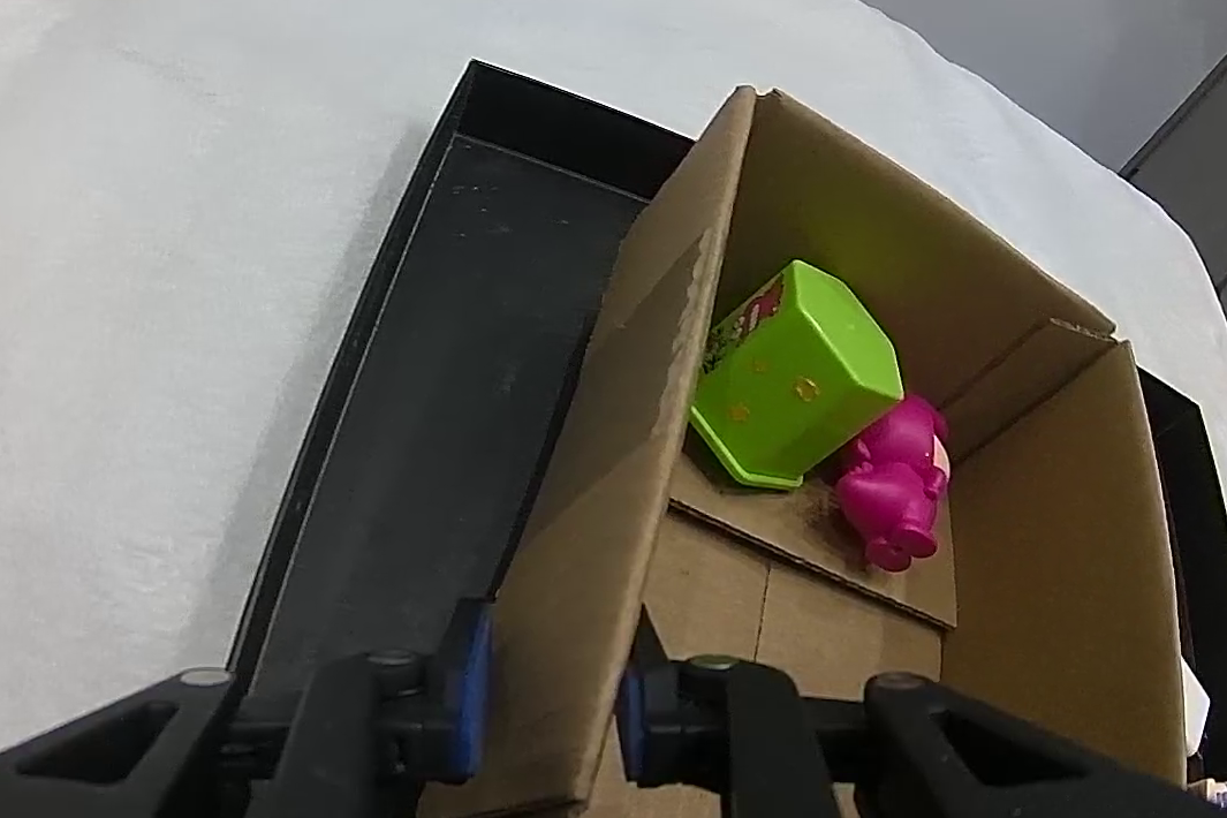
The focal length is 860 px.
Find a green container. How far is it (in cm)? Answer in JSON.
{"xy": [803, 369], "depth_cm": 22.8}
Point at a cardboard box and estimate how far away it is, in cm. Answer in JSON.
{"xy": [1053, 607], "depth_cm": 21.6}
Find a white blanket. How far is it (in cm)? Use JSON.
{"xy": [182, 9], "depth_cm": 32.7}
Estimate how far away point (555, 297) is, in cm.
29.3
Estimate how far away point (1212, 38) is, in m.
1.152
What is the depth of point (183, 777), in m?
0.071
